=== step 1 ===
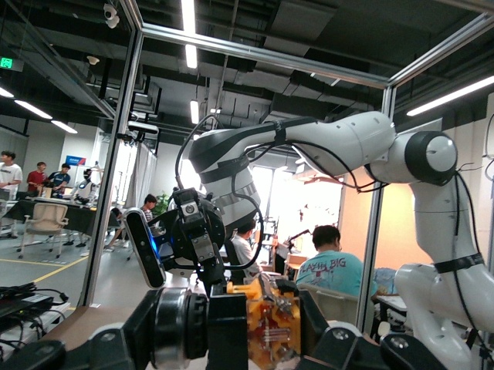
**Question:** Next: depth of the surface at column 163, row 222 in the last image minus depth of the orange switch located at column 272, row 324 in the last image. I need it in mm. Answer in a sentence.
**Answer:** The surface at column 163, row 222 in the last image is farther by 241 mm.

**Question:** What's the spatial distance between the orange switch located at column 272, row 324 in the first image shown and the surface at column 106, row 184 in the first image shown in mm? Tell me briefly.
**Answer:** Roughly 1199 mm.

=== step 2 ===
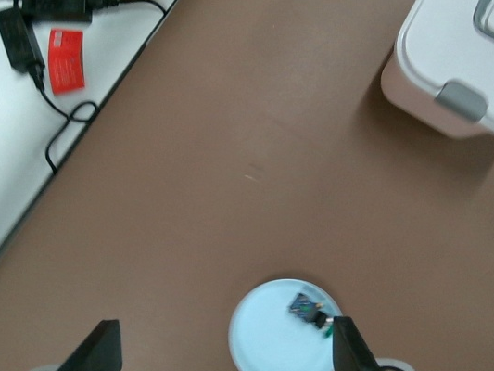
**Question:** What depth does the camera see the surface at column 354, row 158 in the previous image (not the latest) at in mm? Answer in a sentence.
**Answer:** The camera is 566 mm from the surface at column 354, row 158 in the previous image (not the latest).

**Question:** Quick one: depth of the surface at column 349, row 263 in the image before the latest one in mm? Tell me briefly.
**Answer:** Roughly 2092 mm.

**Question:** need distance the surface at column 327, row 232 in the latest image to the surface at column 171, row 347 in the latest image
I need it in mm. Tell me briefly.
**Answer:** About 323 mm, straight-line.

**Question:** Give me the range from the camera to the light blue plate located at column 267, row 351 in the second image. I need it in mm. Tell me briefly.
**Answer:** Roughly 589 mm.

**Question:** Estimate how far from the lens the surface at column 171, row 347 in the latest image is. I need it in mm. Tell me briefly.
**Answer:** 593 mm from the camera.

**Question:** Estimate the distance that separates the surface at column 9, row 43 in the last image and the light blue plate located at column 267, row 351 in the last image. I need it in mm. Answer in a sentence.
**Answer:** I get 674 mm.

